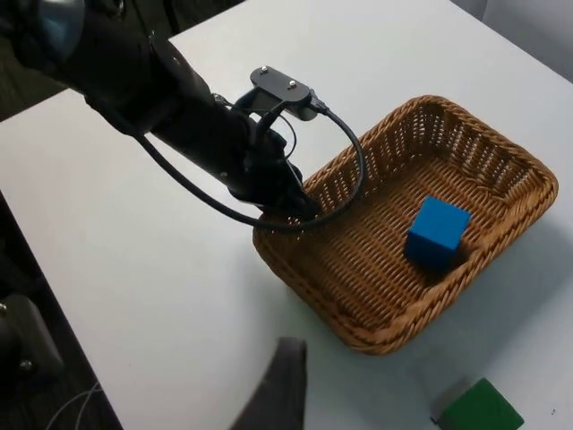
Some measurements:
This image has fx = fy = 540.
Let me know the depth of the basket at (359, 269). Measure in cm. 60.5
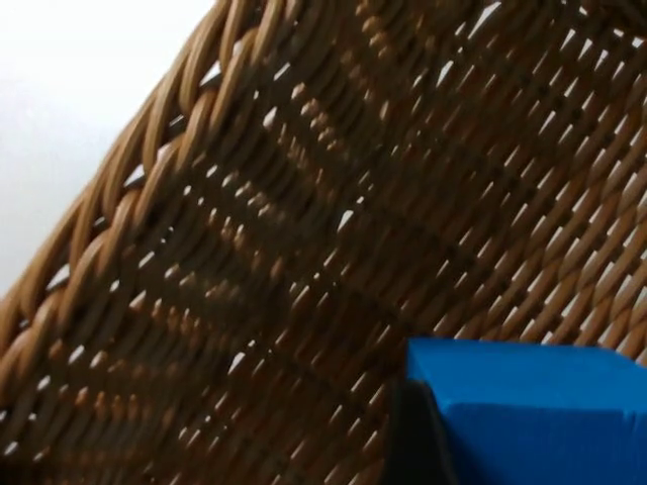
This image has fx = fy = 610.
Let me know the depth of the surface at (559, 444). Measure in cm. 10.6
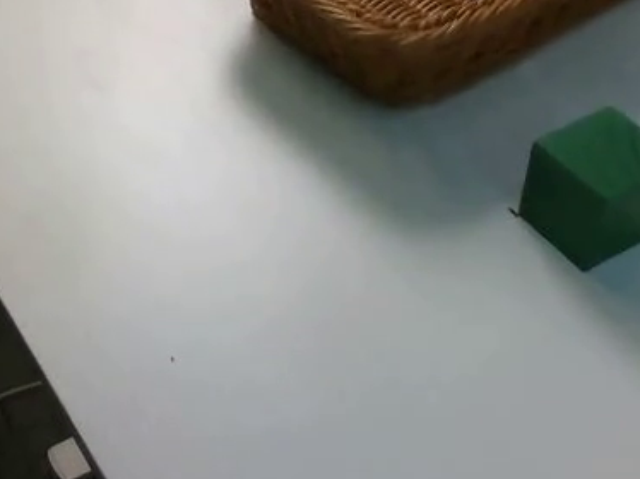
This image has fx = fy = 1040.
Let me know the depth of the surface at (302, 332). Measure in cm. 49.6
